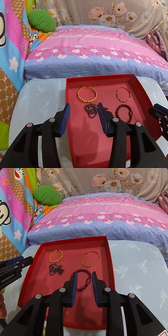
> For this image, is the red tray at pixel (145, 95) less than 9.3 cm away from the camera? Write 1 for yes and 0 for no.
0
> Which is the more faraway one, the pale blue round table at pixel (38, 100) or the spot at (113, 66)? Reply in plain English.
The spot at (113, 66) sits farther back.
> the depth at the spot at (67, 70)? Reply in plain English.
31.3 cm from the camera.
